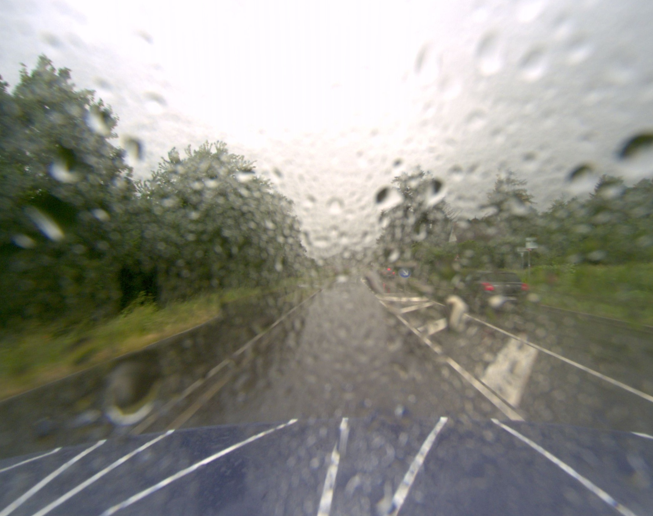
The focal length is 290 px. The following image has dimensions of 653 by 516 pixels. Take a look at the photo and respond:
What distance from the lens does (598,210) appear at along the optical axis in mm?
65347

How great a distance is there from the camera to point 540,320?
8639mm

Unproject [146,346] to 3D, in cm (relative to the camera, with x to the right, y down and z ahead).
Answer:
(-370, 185, 624)

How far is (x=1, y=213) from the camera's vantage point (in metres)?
10.1

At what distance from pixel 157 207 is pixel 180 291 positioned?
8117mm

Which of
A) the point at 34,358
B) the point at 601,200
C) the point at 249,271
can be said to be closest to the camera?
the point at 34,358

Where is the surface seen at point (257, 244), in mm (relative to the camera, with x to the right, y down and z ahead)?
(-5834, -1113, 25880)

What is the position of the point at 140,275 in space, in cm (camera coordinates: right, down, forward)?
(-1252, 122, 2072)

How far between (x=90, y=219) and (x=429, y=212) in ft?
174

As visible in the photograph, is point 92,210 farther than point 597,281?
No

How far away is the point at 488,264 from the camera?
3751 centimetres

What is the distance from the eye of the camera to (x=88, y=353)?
562 cm

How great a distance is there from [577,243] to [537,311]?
41.1 meters

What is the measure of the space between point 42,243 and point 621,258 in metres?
50.4

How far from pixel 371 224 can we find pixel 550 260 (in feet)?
98.6

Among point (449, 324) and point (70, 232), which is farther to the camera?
point (70, 232)

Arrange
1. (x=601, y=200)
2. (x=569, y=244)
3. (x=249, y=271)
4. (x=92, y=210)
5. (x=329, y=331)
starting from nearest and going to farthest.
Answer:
(x=329, y=331), (x=92, y=210), (x=569, y=244), (x=249, y=271), (x=601, y=200)

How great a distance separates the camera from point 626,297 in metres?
11.6

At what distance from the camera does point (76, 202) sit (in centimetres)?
1305

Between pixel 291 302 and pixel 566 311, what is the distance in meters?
10.9

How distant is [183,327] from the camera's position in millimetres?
8322

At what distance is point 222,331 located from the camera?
7.78m
